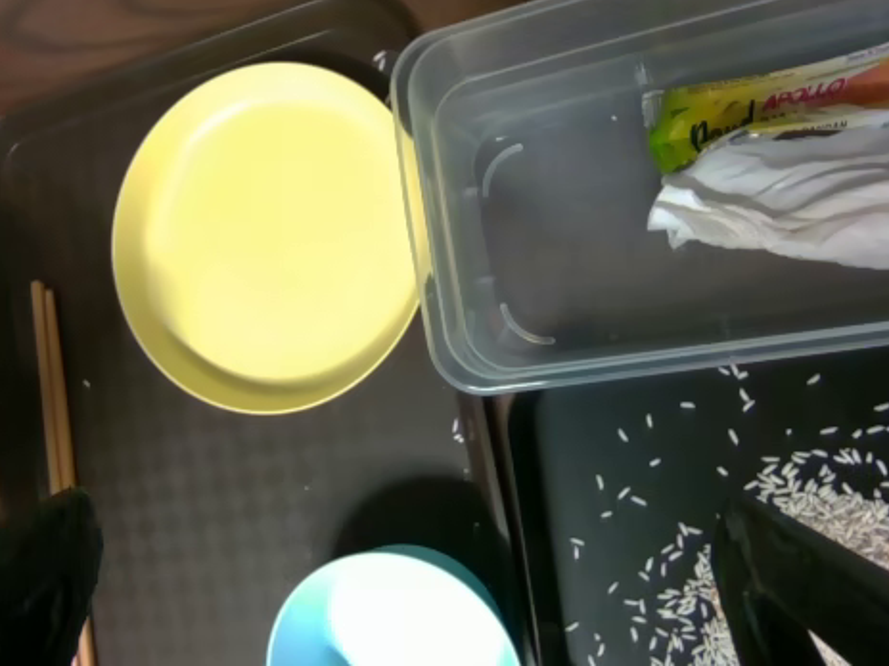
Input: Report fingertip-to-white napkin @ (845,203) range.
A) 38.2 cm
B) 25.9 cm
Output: B
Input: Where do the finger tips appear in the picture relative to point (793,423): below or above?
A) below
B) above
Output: A
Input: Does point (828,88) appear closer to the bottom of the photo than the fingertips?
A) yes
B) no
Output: B
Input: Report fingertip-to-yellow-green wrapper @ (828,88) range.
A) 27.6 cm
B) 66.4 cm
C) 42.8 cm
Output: A
